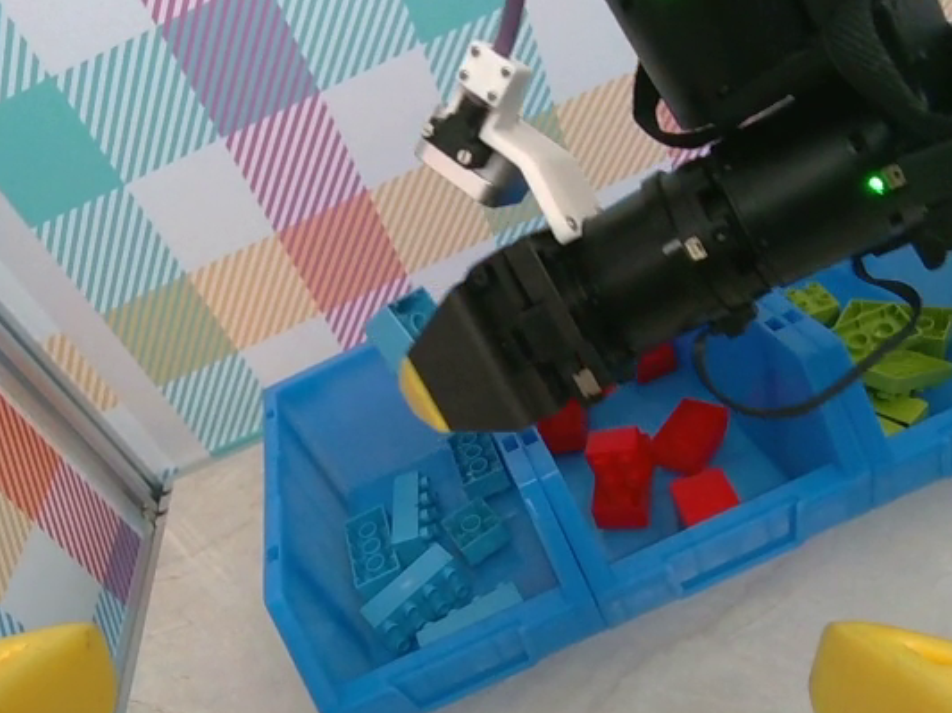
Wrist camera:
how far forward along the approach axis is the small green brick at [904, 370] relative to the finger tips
around 0.303 meters
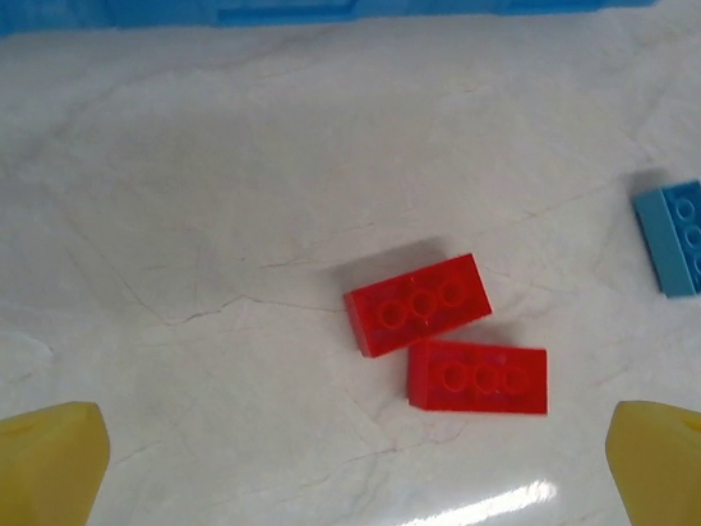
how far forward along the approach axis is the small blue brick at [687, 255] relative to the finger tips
around 0.182 meters
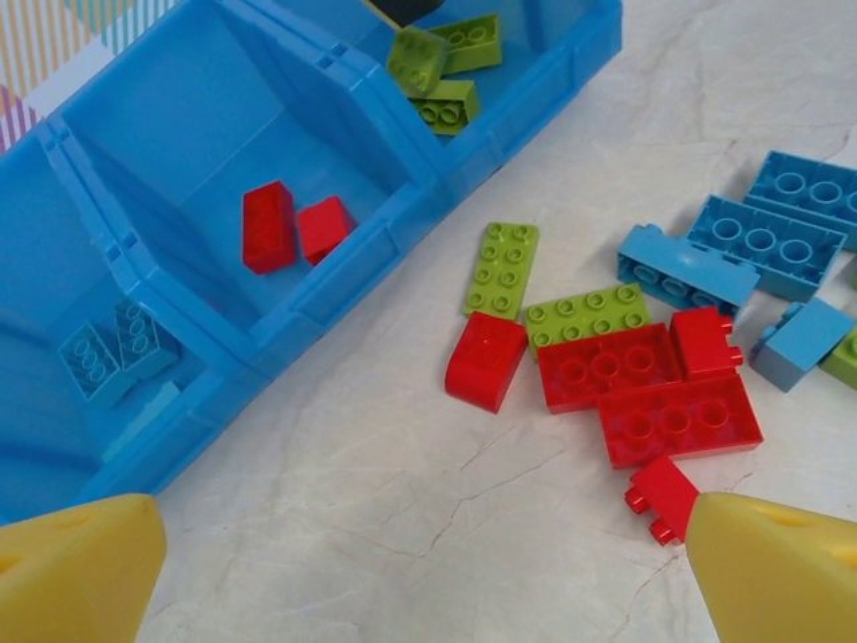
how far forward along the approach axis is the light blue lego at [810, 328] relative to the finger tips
around 0.134 meters
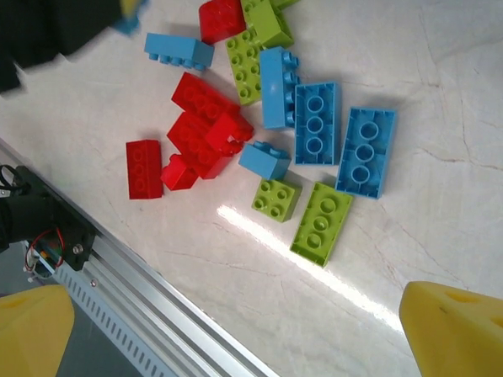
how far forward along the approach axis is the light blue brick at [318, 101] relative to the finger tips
around 0.189 meters
